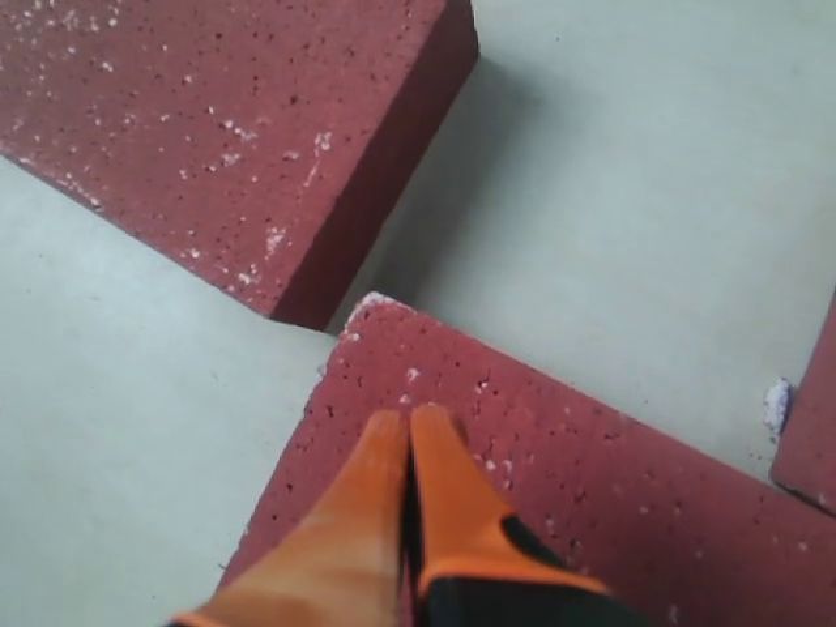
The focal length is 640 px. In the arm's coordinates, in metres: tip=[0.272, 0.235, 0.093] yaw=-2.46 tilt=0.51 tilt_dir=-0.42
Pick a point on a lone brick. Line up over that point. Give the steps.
Lone brick: pixel (224, 131)
Where the gripper would land: (460, 422)
Gap right in the picture ≈ -0.074 m
Gap up in the picture ≈ 0.085 m
Picture right, in the arm's axes = (cos(yaw), sin(yaw)) = (cos(-2.46), sin(-2.46)) = (-0.777, -0.630)
Picture up, in the arm's axes = (-sin(yaw), cos(yaw)) = (0.630, -0.777)
Move = gap right · picture right + gap up · picture up = -0.074 · (-0.777, -0.630) + 0.085 · (0.630, -0.777) = (0.111, -0.019) m
Goal = tip + move = (0.272, 0.235) + (0.111, -0.019) = (0.383, 0.216) m
Distance to move = √(0.111² + (-0.019)²) = 0.113 m
Lined up before moving (within 0.02 m)? 0.113 ≥ 0.02, so no
